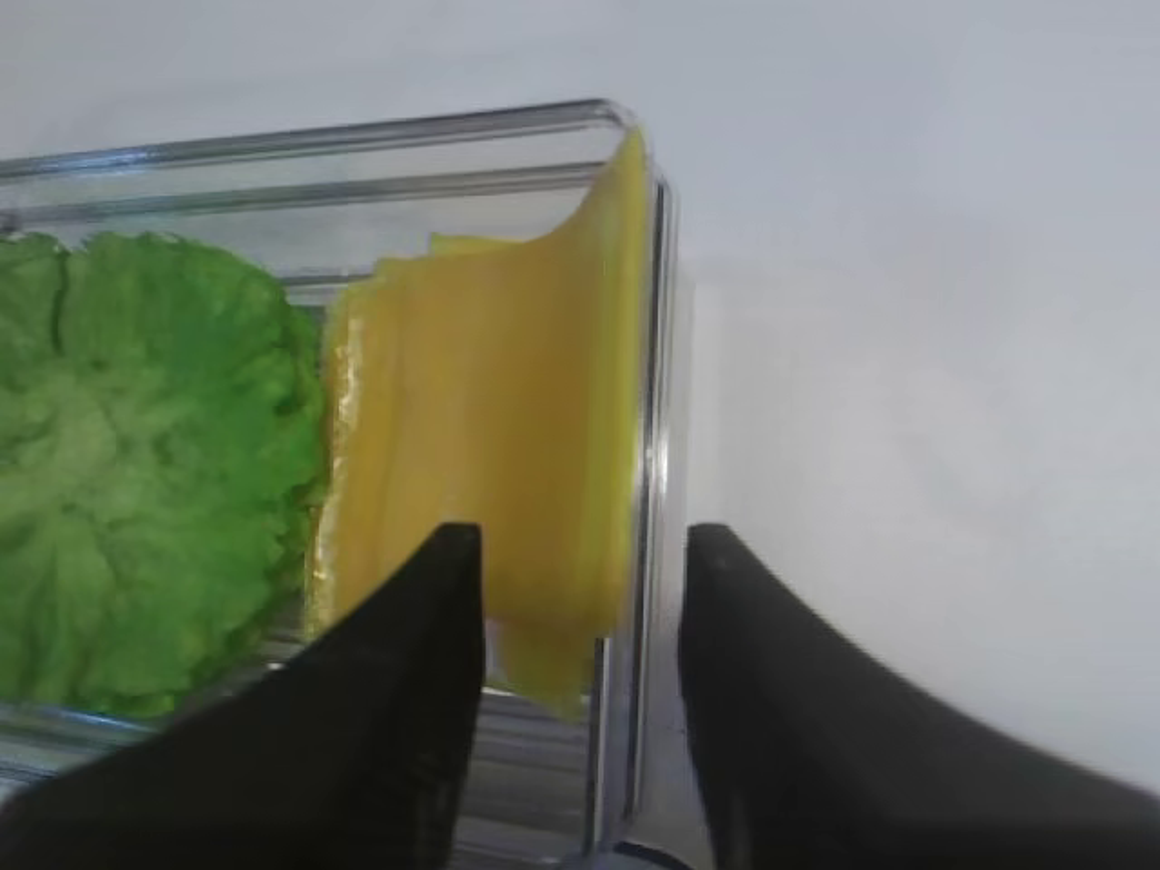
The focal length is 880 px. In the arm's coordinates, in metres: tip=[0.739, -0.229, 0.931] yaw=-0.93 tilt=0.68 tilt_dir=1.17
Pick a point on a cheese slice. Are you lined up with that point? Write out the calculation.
Cheese slice: pixel (497, 425)
Where the gripper would land, going straight down: (611, 588)
Offset right in the picture ≈ -0.038 m
Offset up in the picture ≈ 0.032 m
Picture right, in the arm's axes = (cos(yaw), sin(yaw)) = (cos(-0.93), sin(-0.93)) = (0.598, -0.802)
Picture up, in the arm's axes = (-sin(yaw), cos(yaw)) = (0.802, 0.598)
Move = offset right × picture right + offset up × picture up = -0.038 × (0.598, -0.802) + 0.032 × (0.802, 0.598) = (0.003, 0.050) m
New position = tip + move = (0.739, -0.229) + (0.003, 0.050) = (0.742, -0.179) m
Distance to move = √(0.003² + 0.050²) = 0.050 m
Lined up (within 0.02 m)? 0.050 ≥ 0.02, so no
